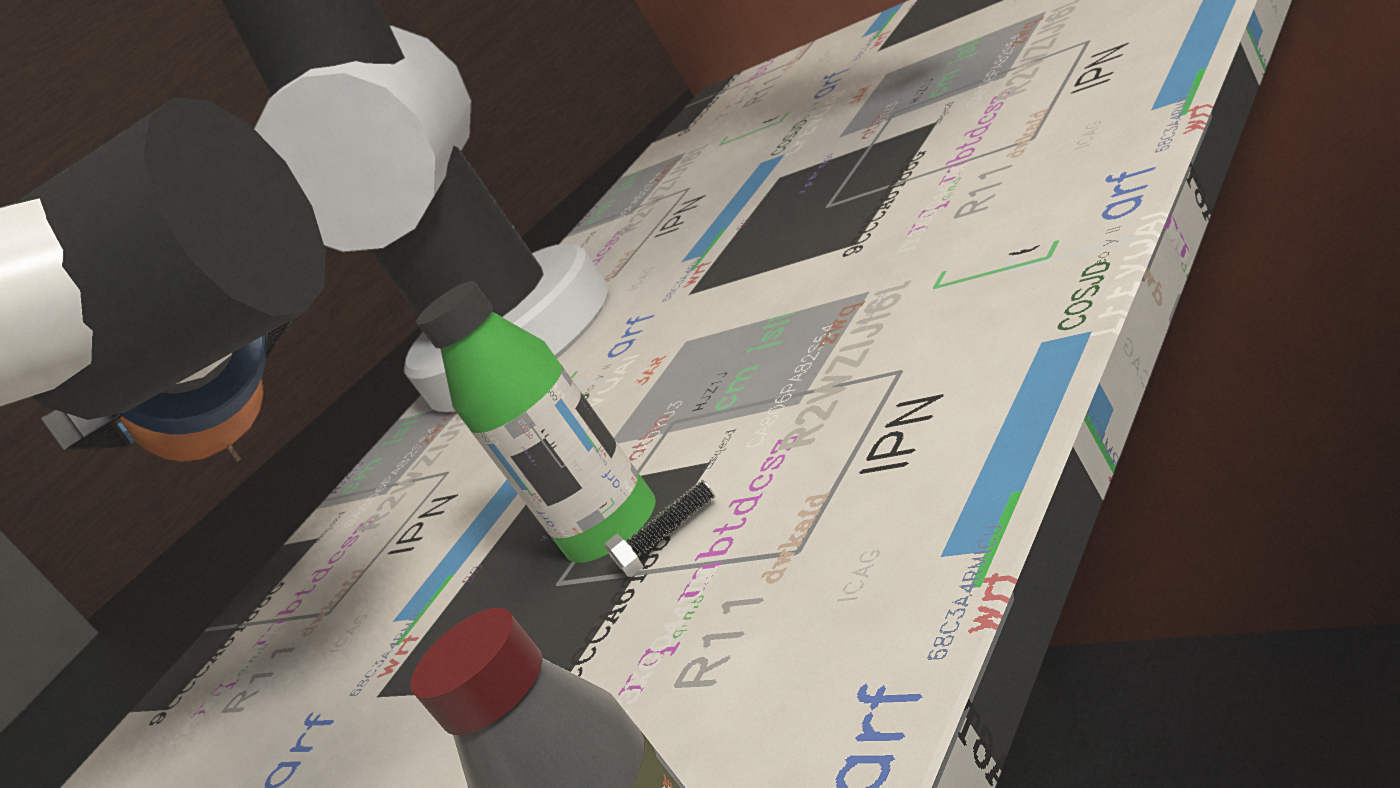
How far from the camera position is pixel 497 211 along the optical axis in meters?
0.90

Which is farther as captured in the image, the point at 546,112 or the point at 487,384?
the point at 546,112

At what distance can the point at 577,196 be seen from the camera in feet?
14.21

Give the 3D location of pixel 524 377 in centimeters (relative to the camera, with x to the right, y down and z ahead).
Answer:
(-7.3, -0.7, 59.5)

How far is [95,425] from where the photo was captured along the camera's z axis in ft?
2.12

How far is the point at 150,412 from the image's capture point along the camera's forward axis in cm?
61.6

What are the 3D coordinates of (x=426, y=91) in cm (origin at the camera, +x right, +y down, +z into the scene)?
(-16.3, -18.0, 84.6)

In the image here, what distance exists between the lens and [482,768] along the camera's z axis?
1.129ft

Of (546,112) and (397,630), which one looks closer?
(397,630)

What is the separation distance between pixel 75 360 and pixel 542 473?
197 mm

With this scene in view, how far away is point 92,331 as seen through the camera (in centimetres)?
47.8

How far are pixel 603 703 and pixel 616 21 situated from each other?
4364 mm

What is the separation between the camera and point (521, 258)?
35.43 inches

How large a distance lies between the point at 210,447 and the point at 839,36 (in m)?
0.62

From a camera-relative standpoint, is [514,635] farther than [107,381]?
No

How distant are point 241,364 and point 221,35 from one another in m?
3.44

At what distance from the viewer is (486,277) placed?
880 millimetres
